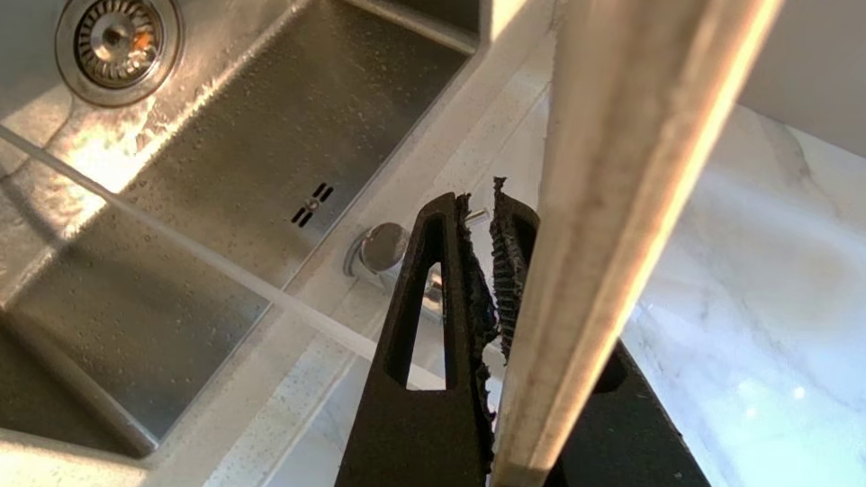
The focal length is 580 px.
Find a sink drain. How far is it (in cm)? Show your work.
Position in the image: (118, 31)
Opposite edges: (56, 39), (180, 39)
Size in the image = 180 - 56 = 124 px
Actual size: about 10.7 cm
Distance from the camera = focal length * actual size / size in the image = 580 * 10.7 / 124 = 50.0 cm
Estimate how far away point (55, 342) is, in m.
0.485
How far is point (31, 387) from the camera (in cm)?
42.4
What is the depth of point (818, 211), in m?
0.621
